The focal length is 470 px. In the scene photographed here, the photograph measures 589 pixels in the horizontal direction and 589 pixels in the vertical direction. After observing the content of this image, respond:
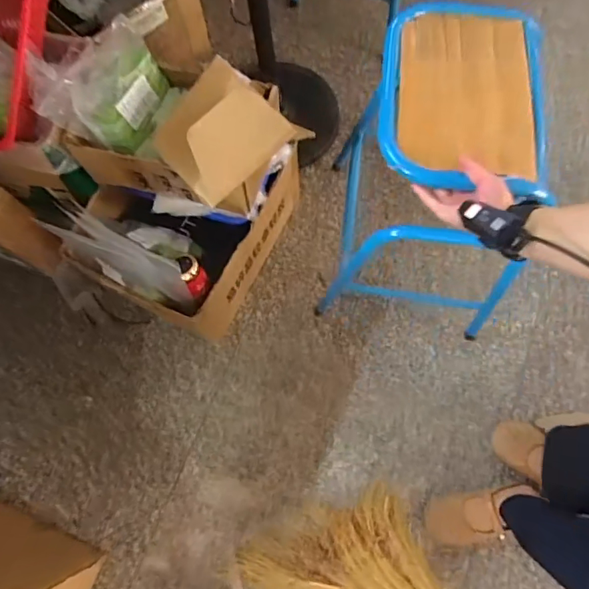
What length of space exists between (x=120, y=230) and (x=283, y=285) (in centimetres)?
37.6

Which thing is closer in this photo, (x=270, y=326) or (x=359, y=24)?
(x=270, y=326)

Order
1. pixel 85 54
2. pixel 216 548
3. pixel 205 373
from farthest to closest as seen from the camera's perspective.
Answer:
1. pixel 205 373
2. pixel 216 548
3. pixel 85 54

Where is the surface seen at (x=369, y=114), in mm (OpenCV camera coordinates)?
(154, -368, 966)

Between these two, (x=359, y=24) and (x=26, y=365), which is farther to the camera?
(x=359, y=24)

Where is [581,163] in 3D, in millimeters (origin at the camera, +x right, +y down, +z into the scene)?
(717, -327, 1178)

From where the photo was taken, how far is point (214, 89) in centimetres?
71.8

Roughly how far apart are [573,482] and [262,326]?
25.58 inches

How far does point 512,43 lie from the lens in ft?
2.374

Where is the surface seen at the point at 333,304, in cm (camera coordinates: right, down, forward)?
(9.0, 2.2, 108.7)

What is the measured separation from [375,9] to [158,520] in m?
1.422

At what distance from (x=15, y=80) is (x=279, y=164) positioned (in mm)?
473

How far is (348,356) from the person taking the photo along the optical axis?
1.042m

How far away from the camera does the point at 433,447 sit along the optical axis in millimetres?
978

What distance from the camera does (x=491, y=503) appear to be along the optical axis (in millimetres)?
891

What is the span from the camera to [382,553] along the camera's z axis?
2.171 ft

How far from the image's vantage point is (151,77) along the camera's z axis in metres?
0.824

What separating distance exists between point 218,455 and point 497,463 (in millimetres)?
573

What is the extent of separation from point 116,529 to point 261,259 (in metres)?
0.659

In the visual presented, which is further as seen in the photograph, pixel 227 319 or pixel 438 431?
pixel 227 319

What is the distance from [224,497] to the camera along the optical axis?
96.5 centimetres

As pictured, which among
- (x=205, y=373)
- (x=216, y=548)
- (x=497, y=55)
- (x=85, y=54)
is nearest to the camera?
(x=497, y=55)

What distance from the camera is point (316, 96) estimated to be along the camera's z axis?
120.8 cm
